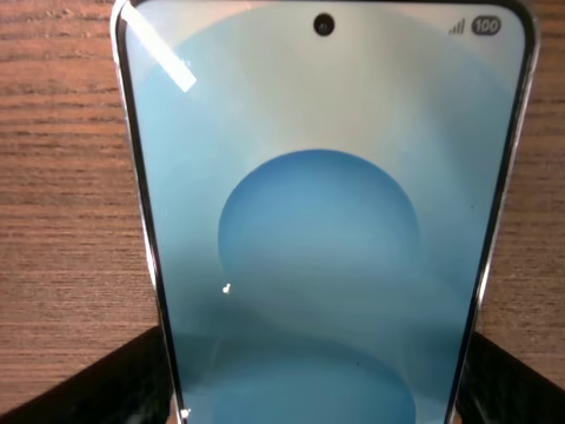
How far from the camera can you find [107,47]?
73mm

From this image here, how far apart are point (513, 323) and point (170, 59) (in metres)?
0.096

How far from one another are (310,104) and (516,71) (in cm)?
3.6

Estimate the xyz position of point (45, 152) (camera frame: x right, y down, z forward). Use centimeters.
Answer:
(-4.8, -1.2, 8.2)

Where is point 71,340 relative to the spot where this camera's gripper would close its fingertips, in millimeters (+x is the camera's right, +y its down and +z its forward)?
(-61, -1, 6)

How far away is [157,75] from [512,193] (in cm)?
7.3

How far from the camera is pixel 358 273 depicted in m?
0.077

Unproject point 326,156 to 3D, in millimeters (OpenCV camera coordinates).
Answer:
(8, -10, 69)

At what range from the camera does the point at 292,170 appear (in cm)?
7.1

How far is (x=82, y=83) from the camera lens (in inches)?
2.99

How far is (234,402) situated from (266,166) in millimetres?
57

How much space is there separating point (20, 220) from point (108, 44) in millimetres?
44

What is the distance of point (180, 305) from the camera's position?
83 mm

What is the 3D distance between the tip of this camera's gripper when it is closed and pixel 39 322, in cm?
6.8

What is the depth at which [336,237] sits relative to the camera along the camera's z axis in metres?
0.075

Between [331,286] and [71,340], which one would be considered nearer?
[331,286]

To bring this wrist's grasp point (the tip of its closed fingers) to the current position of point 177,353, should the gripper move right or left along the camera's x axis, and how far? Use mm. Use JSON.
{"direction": "left", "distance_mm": 32}

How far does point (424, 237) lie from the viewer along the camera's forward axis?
73 millimetres

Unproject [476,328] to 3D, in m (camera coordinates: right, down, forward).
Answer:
(0.048, 0.029, 0.090)

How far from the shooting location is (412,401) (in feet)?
0.286

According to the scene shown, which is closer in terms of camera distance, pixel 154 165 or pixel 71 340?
pixel 154 165

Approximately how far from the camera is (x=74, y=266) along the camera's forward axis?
0.303 ft

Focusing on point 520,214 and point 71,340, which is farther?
point 71,340

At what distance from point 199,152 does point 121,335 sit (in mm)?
56
